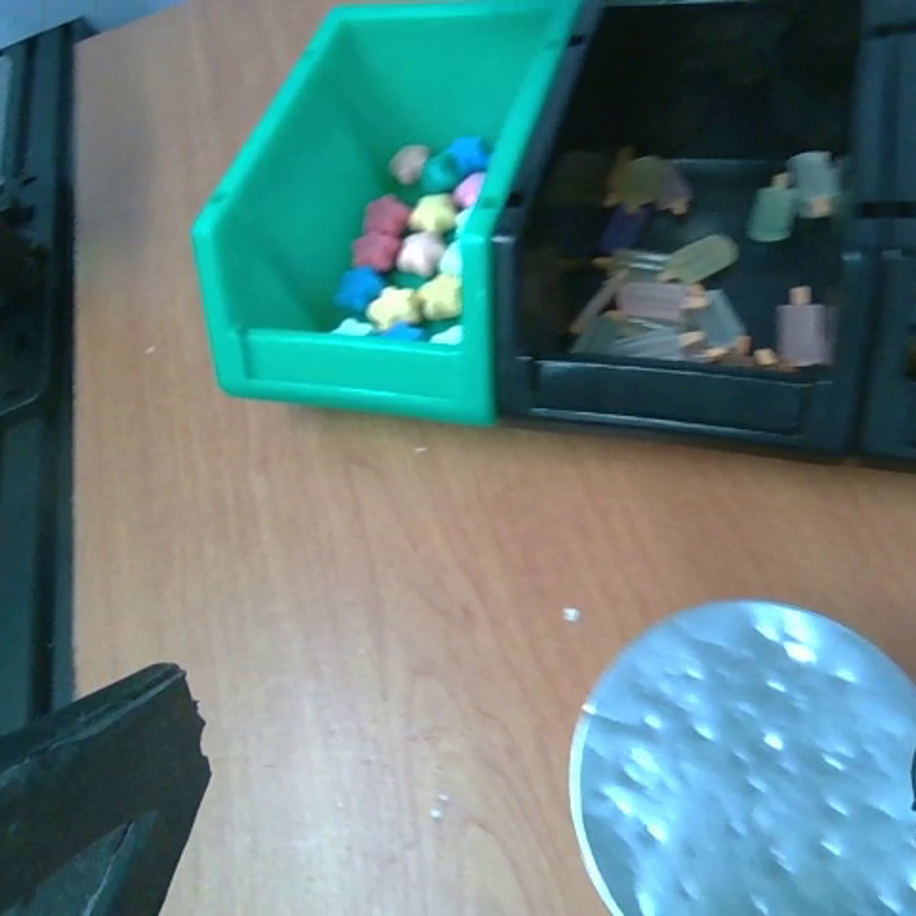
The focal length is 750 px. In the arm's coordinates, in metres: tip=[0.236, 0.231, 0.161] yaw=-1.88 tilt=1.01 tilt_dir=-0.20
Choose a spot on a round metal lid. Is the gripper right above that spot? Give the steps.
Round metal lid: pixel (743, 743)
Going straight down, the gripper lands at: (633, 805)
Offset right in the image ≈ 0.025 m
Offset up in the image ≈ 0.012 m
Image right, in the arm's axes = (cos(yaw), sin(yaw)) = (cos(-1.88), sin(-1.88)) = (-0.304, -0.953)
Image up, in the arm's axes = (-sin(yaw), cos(yaw)) = (0.953, -0.304)
Move = offset right * image right + offset up * image up = 0.025 * (-0.304, -0.953) + 0.012 * (0.953, -0.304) = (0.004, -0.027) m
Target = tip + move = (0.236, 0.231) + (0.004, -0.027) = (0.240, 0.204) m
Distance to move = sqrt(0.004^2 + (-0.027)^2) = 0.027 m
Lined up (within 0.02 m)? 0.027 >= 0.02, so no
